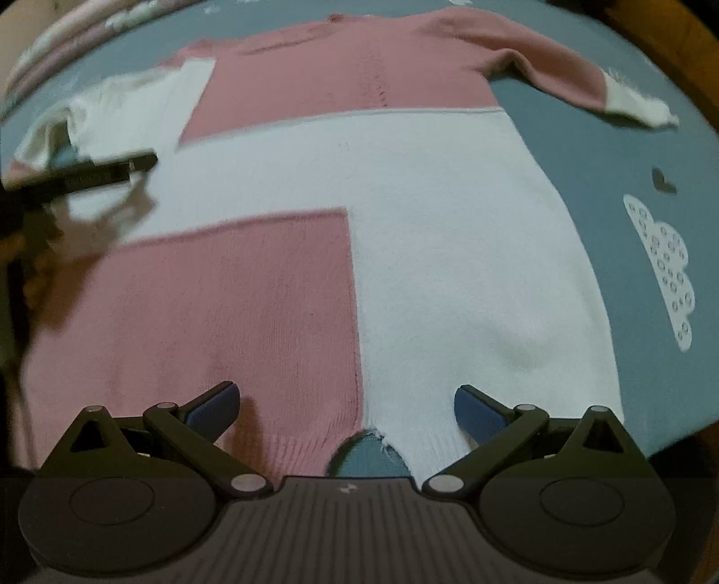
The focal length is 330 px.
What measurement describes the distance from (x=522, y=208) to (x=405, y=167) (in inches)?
3.15

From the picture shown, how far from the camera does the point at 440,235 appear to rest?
0.18 meters

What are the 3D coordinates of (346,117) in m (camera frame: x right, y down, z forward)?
(-0.002, -0.148, 0.231)

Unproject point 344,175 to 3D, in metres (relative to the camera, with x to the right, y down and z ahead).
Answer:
(-0.002, -0.084, 0.203)

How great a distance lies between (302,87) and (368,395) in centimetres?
27.1

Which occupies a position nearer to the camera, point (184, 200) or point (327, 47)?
point (184, 200)

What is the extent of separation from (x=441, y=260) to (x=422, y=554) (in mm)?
153

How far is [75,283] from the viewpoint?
0.611ft

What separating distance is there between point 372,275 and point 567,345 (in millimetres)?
113

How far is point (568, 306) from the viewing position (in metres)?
0.16

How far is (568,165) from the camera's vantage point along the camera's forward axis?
21.0cm

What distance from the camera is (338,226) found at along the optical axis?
0.19 metres

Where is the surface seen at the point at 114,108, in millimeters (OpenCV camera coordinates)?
(-277, -237, 272)

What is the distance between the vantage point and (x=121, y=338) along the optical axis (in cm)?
16.7

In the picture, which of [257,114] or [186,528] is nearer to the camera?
[186,528]

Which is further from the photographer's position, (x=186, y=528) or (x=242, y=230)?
(x=242, y=230)

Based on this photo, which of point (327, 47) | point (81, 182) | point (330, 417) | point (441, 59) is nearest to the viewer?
point (330, 417)

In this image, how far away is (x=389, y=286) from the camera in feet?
0.56

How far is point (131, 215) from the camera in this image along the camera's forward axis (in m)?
0.21

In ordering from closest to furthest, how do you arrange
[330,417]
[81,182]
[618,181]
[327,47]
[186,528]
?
[186,528] → [330,417] → [81,182] → [618,181] → [327,47]

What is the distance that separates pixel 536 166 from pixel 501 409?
0.20 metres

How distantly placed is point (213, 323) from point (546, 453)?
0.525 feet

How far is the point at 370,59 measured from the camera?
276mm
